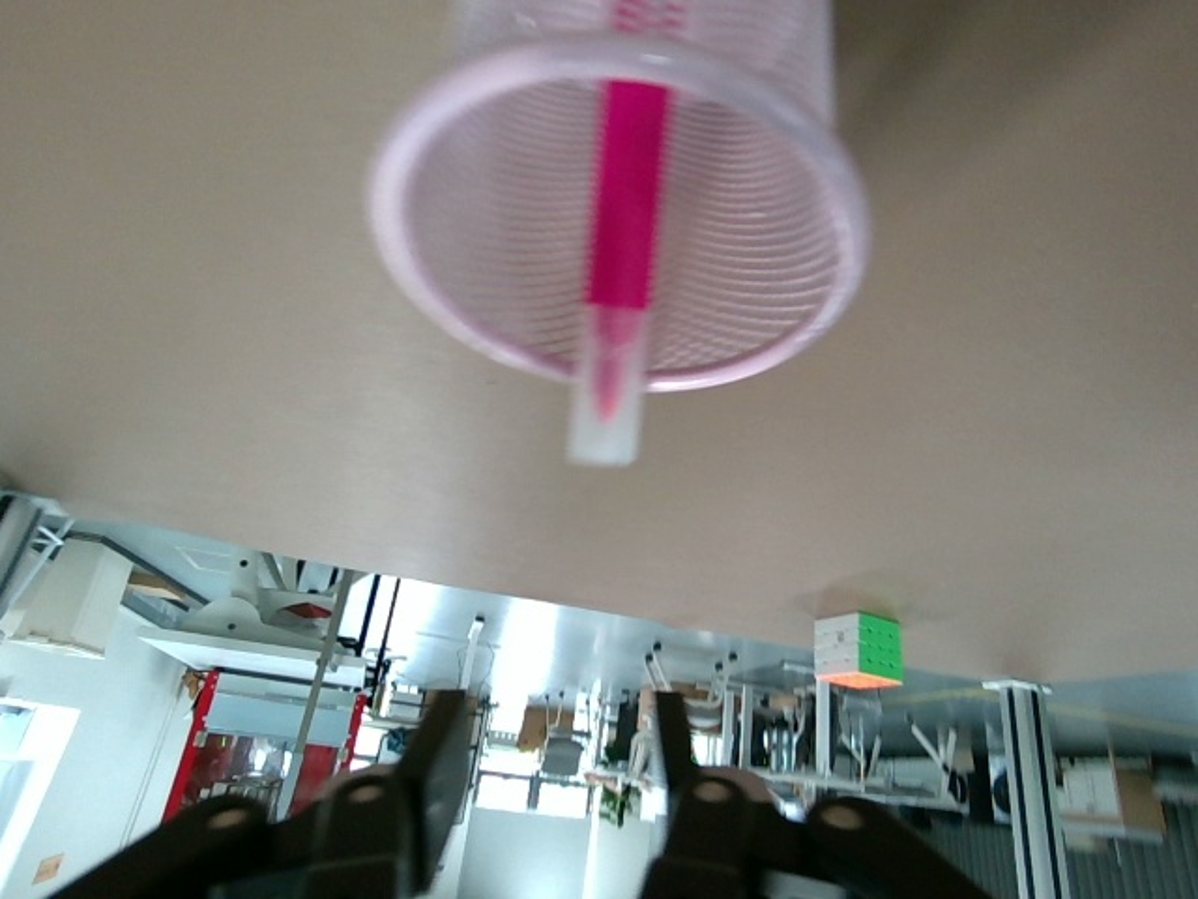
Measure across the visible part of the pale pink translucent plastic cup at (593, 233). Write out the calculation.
Physical size ≈ 8.8 cm
Edge pixels: (373, 233), (867, 233)
Apparent size = 867 − 373 = 494 px
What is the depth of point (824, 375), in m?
0.332
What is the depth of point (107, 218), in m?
0.277
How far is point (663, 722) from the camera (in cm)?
14.5
